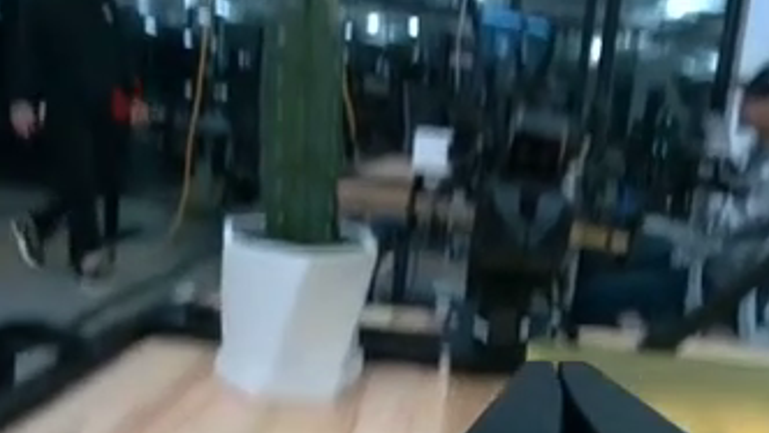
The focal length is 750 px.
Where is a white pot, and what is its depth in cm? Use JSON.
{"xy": [293, 295], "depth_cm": 62.3}
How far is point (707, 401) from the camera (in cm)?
69.5
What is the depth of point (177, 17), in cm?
436.7
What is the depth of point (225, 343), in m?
0.667
